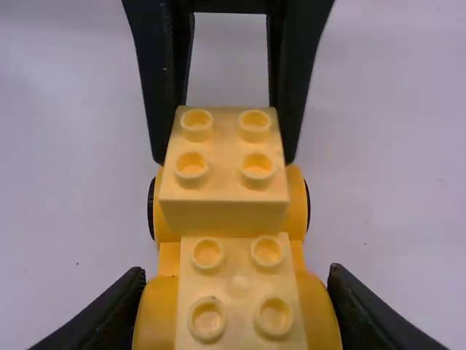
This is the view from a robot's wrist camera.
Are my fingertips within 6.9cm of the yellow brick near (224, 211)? Yep
